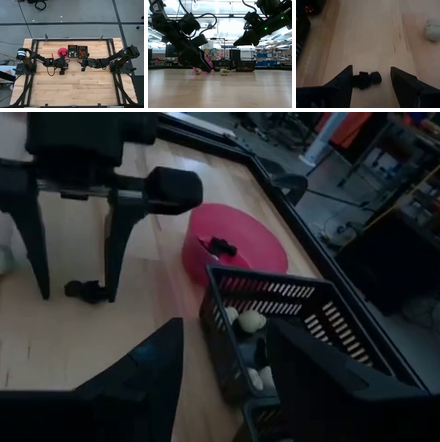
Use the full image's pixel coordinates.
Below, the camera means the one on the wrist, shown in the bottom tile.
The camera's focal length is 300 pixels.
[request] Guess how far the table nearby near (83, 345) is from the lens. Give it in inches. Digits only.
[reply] 8.1
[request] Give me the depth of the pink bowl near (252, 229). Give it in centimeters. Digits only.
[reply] 37.3
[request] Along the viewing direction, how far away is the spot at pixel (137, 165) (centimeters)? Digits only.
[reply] 42.2
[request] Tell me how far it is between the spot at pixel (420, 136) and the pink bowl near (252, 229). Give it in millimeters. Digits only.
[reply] 2795
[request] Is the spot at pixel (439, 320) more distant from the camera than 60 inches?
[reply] Yes.
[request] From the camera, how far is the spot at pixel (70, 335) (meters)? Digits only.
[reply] 0.207
